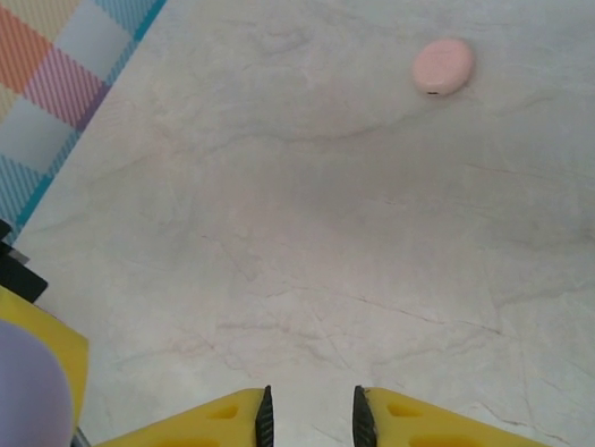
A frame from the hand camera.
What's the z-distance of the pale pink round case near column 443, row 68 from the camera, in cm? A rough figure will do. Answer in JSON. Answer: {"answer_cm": 36}
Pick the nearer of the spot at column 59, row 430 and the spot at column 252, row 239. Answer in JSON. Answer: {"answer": "spot at column 59, row 430"}
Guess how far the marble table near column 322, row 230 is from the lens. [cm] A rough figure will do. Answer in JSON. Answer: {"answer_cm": 38}
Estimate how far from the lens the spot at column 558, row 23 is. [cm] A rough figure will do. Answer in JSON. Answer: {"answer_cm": 34}
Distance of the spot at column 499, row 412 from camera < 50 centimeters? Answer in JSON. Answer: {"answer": true}
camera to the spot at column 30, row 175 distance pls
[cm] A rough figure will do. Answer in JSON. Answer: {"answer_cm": 69}
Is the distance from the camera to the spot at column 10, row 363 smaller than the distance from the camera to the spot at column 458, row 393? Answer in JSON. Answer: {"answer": true}
